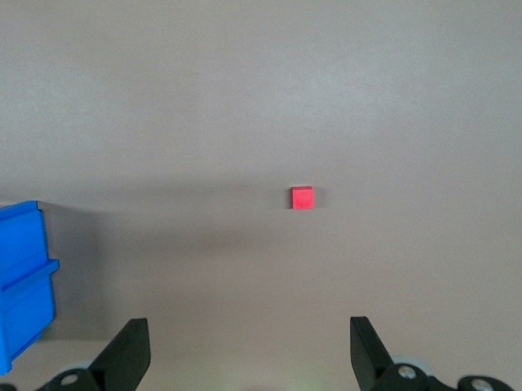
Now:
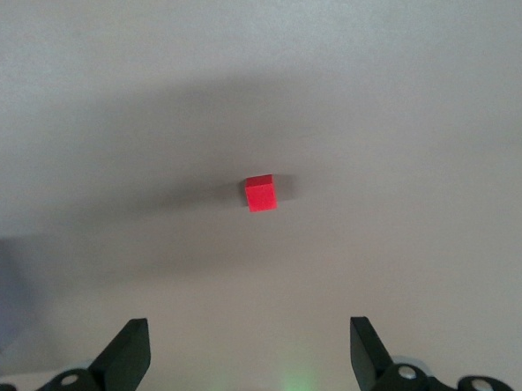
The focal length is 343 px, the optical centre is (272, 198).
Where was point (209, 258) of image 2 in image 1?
[251, 249]
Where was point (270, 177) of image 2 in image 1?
[310, 187]
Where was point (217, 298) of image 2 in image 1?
[250, 286]
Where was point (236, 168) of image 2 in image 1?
[285, 178]
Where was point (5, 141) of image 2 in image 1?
[124, 137]
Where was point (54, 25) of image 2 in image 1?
[183, 65]
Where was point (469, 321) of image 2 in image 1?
[456, 337]
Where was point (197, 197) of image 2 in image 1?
[252, 197]
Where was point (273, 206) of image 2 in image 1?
[310, 207]
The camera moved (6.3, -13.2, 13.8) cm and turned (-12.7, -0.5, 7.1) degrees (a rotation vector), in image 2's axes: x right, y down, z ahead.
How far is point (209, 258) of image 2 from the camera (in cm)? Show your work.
Same point in image 1: (251, 249)
Lens distortion: small
Corrected for the turn = (251, 249) rotated by (12.7, 0.5, -7.1) degrees = (256, 175)
Disparity in y = 175 - 258 = -83 px
Pixels from centre = 175 - 198 = -23 px
Depth = (focal length * move down - pixels from centre * move ahead) / disparity = (343 * (-13.2) - (-23) * 13.8) / (-83) = (-4527.6 - (-317.4)) / (-83) = -4210.2 / (-83) = 50.7 cm
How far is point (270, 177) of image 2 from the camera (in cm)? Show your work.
Same point in image 1: (310, 187)
Lens distortion: small
Corrected for the turn = (310, 187) rotated by (12.7, 0.5, -7.1) degrees = (308, 104)
Disparity in y = 104 - 177 = -73 px
Pixels from centre = 104 - 198 = -94 px
Depth = (focal length * move down - pixels from centre * move ahead) / disparity = (343 * (-13.2) - (-94) * 13.8) / (-73) = (-4527.6 - (-1297.2)) / (-73) = -3230.4 / (-73) = 44.3 cm
